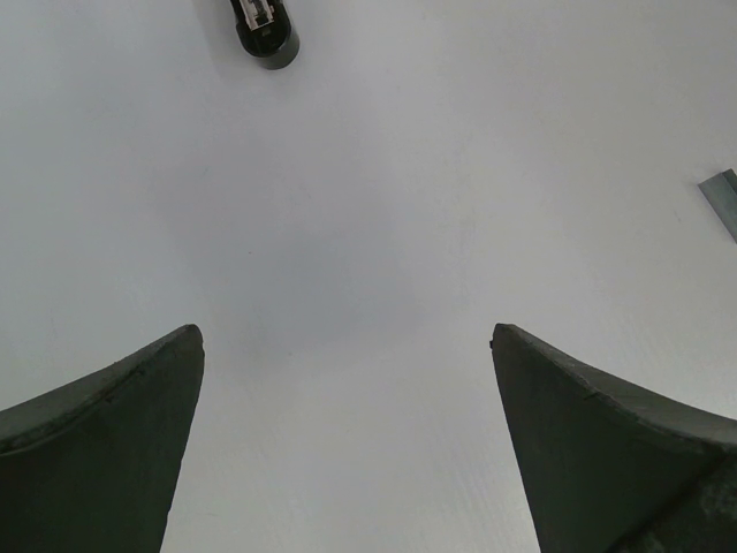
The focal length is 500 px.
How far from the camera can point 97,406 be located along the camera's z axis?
8.6 cm

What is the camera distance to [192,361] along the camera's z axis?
137 mm

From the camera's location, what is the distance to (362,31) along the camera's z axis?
0.273m

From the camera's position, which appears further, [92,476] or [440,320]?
[440,320]

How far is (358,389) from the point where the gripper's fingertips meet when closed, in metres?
0.113

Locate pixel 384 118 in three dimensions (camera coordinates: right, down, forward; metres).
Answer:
(0.008, -0.085, 0.267)

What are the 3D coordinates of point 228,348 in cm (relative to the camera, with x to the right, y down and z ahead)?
(-7.5, 3.9, 26.5)

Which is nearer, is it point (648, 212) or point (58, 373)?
point (648, 212)

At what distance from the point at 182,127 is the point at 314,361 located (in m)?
0.152

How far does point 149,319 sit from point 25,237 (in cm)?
9.4

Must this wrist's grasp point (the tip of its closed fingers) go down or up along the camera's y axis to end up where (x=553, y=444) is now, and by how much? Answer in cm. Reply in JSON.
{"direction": "down", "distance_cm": 1.7}

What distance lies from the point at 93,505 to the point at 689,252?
26.2 centimetres

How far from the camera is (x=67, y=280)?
279 mm

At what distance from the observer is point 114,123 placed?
28.5 centimetres

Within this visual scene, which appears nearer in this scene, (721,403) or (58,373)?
(721,403)

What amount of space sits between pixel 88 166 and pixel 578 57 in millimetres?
277

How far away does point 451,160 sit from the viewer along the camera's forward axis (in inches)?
10.24

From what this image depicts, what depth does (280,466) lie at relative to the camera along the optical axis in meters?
0.256

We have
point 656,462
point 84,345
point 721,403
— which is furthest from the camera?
point 84,345

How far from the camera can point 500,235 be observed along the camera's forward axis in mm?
254

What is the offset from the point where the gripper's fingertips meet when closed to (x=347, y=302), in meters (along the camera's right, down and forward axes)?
(-0.005, -0.005, 0.111)

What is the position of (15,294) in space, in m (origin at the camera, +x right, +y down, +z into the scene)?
(-0.207, 0.010, 0.282)

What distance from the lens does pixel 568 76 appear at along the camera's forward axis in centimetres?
25.7

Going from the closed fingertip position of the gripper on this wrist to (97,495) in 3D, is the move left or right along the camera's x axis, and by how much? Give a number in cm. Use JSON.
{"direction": "left", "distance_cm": 4.2}

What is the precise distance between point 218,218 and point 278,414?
11.1cm

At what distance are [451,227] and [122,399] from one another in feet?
0.630

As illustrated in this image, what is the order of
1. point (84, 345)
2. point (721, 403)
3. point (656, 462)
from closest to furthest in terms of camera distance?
point (656, 462), point (721, 403), point (84, 345)
